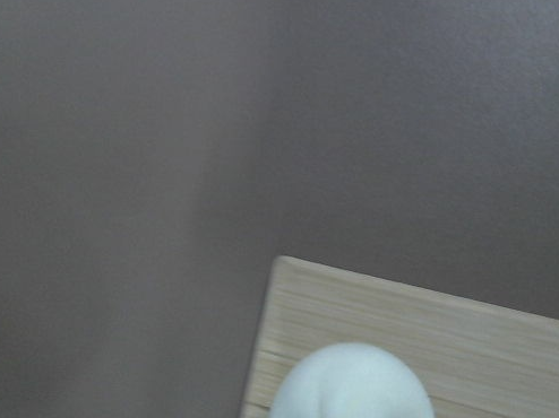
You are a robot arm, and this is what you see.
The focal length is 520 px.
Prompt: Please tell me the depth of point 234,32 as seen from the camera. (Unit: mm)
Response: 201 millimetres

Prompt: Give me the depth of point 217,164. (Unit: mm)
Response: 198 millimetres

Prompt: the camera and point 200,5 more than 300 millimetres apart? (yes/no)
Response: no

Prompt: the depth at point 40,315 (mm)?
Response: 203 millimetres

